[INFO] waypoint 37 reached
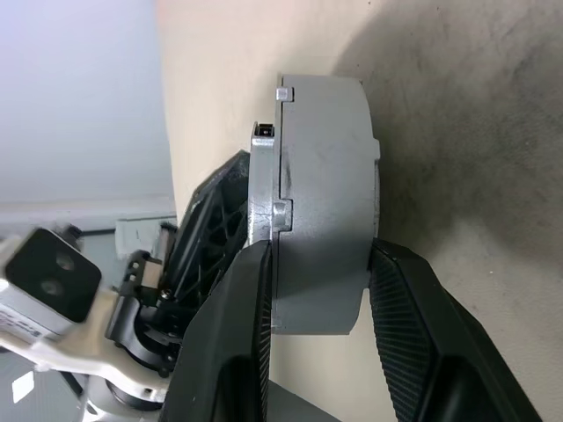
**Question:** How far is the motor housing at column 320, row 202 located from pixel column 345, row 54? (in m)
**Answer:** 0.086

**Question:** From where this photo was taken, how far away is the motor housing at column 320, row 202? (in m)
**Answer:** 0.087

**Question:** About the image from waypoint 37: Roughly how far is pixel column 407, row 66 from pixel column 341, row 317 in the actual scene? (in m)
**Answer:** 0.084

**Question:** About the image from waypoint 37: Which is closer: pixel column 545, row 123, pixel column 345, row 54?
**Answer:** pixel column 545, row 123

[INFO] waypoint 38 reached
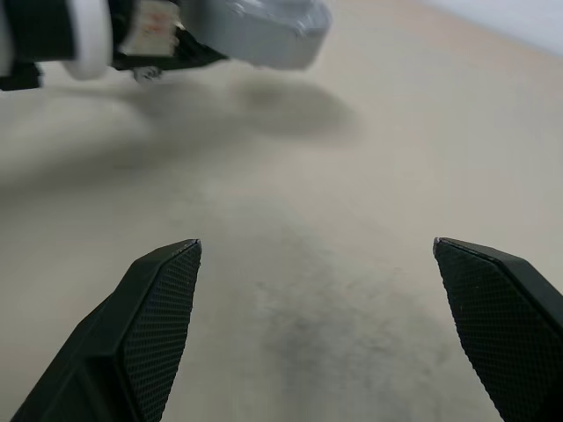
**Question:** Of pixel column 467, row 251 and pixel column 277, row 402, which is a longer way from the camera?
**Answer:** pixel column 277, row 402

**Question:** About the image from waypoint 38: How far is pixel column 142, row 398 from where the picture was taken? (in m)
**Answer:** 0.063

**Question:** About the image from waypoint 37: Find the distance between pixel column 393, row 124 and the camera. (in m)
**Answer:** 0.122

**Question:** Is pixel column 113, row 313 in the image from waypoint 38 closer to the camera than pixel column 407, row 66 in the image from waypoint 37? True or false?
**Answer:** True

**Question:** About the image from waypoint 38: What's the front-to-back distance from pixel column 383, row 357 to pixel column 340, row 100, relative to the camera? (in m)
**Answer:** 0.140

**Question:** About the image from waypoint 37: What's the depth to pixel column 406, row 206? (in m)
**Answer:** 0.120

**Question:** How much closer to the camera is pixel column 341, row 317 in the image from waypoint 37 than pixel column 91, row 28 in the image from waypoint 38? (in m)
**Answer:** 0.049

